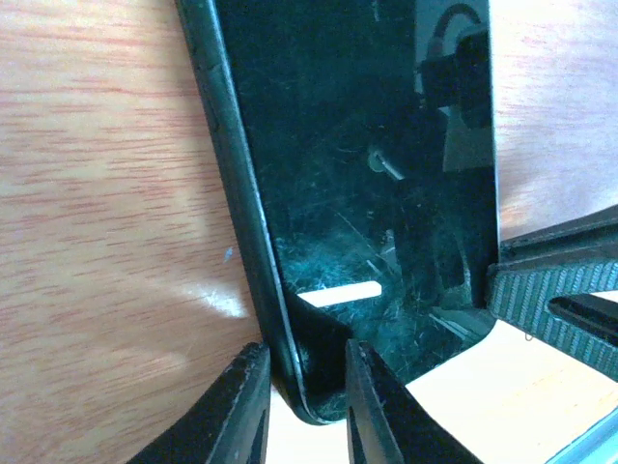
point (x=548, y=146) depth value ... 15 cm
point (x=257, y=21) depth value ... 7 cm
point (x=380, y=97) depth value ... 9 cm
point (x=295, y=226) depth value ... 9 cm
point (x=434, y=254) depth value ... 11 cm
